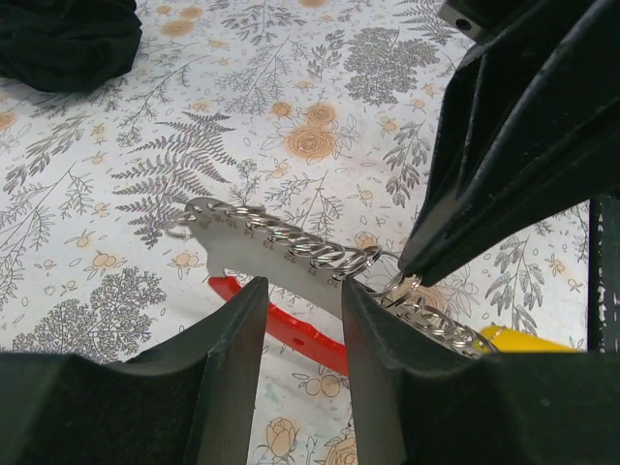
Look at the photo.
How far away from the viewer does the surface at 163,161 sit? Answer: 32.6 centimetres
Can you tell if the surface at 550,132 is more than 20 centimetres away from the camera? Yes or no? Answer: No
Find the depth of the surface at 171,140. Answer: 34.0 centimetres
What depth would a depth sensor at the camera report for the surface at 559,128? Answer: 9.0 centimetres
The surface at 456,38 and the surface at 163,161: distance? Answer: 36.5 centimetres
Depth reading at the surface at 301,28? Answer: 45.5 centimetres
